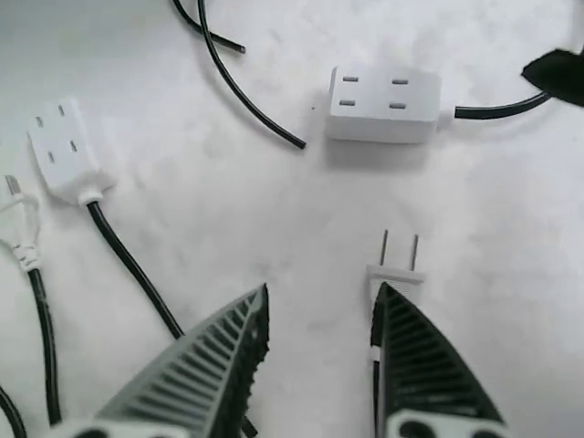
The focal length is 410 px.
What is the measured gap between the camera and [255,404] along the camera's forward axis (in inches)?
6.55

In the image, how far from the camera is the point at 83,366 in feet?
0.596

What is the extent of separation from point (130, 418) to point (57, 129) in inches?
6.55

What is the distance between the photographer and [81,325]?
0.609 ft

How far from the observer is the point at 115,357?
0.594 ft

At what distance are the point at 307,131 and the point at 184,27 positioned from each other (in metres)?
0.086

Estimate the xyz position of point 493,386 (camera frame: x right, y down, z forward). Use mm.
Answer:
(80, 66, 159)

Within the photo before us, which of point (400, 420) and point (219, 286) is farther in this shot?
point (219, 286)

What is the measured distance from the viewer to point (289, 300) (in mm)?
178

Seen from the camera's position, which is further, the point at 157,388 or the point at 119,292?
the point at 119,292

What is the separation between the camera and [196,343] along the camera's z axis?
0.102m

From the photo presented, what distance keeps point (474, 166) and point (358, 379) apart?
0.334 feet

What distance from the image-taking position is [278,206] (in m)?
0.187

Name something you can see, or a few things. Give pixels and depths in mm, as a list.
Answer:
- white two-prong plug (396, 273): 174 mm
- white outlet socket (383, 104): 179 mm

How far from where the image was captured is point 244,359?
0.336 ft

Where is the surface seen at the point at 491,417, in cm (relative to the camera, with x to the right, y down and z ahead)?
(4.0, 3.9, 8.1)

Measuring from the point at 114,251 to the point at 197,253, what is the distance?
0.039m
